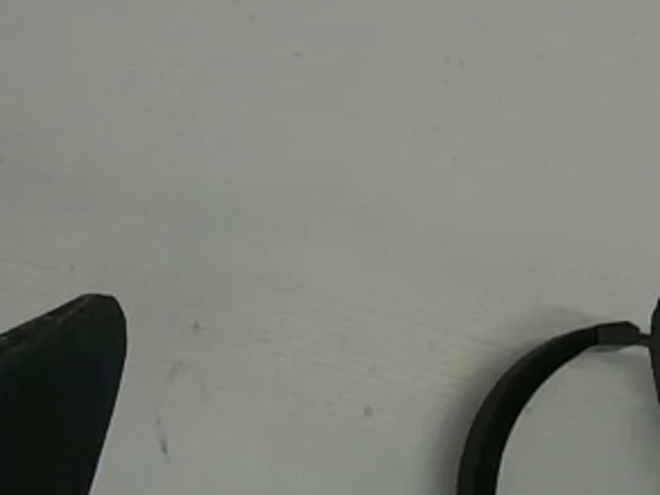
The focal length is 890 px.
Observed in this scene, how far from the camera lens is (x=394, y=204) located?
17.55 inches

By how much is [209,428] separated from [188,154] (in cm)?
12.8

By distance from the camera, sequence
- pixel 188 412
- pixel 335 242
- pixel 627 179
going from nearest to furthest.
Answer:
pixel 188 412
pixel 335 242
pixel 627 179

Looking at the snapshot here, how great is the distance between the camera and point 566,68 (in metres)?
0.484

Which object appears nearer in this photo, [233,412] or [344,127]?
[233,412]

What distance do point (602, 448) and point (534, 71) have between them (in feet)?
0.675

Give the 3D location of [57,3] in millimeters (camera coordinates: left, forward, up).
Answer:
(129, 430, 117)

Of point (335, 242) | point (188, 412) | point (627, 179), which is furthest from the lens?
point (627, 179)

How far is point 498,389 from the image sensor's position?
414mm

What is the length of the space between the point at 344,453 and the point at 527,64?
231 mm

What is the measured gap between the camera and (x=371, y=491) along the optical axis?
41.4cm

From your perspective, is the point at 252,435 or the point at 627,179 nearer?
the point at 252,435

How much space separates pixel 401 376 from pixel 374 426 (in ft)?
0.088

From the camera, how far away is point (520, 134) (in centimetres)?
47.0

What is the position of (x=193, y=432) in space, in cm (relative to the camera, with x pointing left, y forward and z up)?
(6.0, 40.3, -8.2)

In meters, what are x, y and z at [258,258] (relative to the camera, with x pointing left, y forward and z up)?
(0.033, 0.425, -0.005)

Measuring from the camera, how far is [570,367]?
44.8 cm

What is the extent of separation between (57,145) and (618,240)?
289mm

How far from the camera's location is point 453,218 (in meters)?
0.451

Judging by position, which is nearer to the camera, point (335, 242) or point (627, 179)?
point (335, 242)

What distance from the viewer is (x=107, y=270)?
410 millimetres

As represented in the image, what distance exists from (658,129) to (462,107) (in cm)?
12.1

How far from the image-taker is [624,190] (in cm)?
47.6
